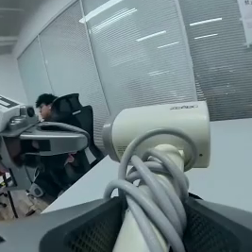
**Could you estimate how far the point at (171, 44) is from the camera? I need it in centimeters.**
119.0 centimetres

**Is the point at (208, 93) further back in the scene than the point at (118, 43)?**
Nope

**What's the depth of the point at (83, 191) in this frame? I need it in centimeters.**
54.0 centimetres

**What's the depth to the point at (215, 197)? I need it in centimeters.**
31.4 centimetres

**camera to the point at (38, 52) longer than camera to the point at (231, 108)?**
Yep

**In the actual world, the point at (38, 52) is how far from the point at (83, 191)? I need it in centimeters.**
266.1 centimetres

